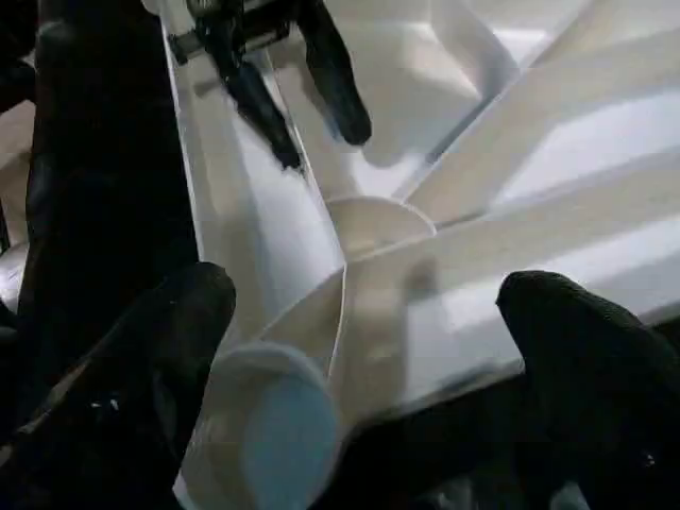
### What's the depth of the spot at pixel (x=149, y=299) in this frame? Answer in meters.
0.077 meters, roughly.

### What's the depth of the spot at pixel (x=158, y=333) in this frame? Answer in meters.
0.070 meters, roughly.

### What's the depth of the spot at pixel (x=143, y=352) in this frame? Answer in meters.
0.067 meters, roughly.

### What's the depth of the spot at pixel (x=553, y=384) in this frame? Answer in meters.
0.082 meters, roughly.

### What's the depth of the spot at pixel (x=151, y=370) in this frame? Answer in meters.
0.066 meters, roughly.

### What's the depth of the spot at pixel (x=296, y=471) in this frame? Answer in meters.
0.147 meters, roughly.

